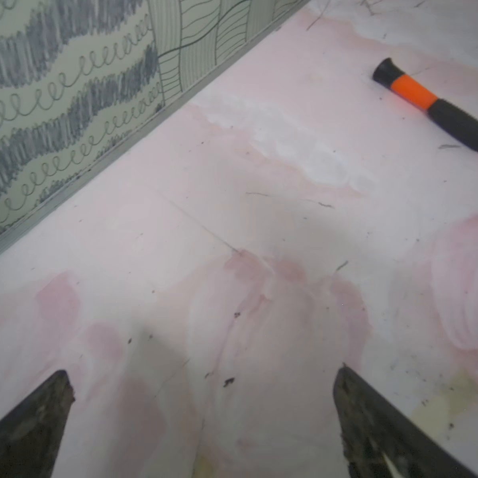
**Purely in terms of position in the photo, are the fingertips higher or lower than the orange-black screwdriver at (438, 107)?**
In the photo, the fingertips appear lower than the orange-black screwdriver at (438, 107).

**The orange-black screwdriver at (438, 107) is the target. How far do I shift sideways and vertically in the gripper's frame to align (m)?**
It's 0.169 m right and 0.076 m up in the gripper's frame.

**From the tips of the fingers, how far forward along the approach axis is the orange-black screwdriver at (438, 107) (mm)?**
About 146 mm, forward only.

